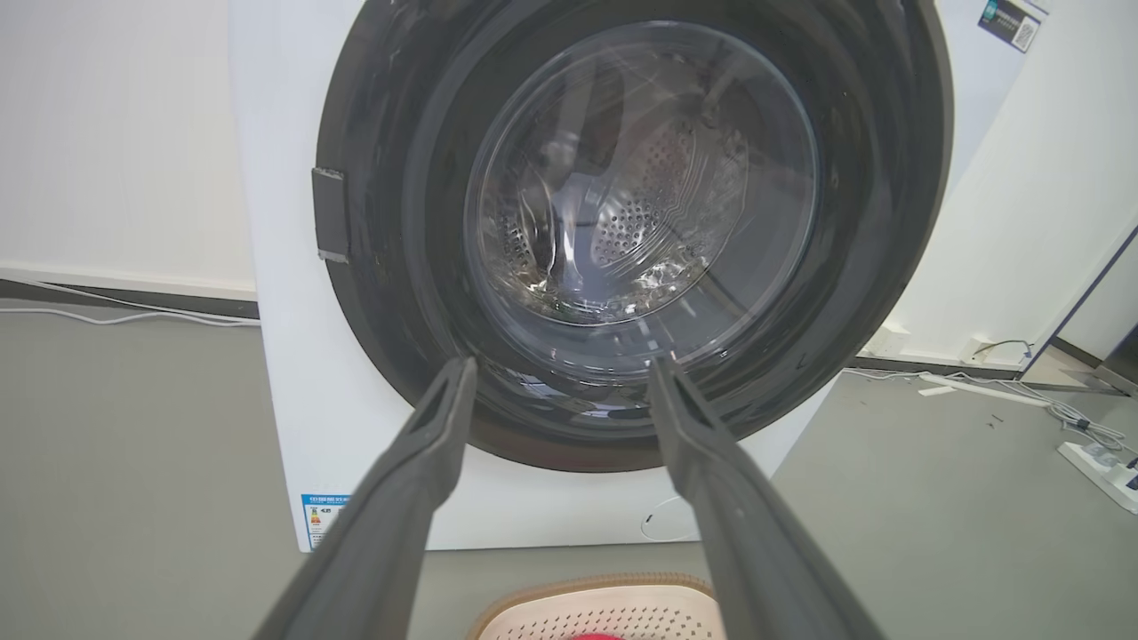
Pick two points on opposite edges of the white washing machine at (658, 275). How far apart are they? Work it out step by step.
True span ≈ 53.2 cm
Edges: (257, 275), (909, 275)
Span in the image = 909 - 257 = 652 px
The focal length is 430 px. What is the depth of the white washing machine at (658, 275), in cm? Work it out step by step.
Distance = focal length * true span / span in the image = 430 * 53.2 / 652 = 35.1 cm
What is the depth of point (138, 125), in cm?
73.4
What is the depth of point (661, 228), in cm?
38.9
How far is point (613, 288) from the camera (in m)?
0.41
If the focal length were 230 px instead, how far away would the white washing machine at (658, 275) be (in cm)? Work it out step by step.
Distance = focal length * true span / span in the image = 230 * 53.2 / 652 = 18.8 cm
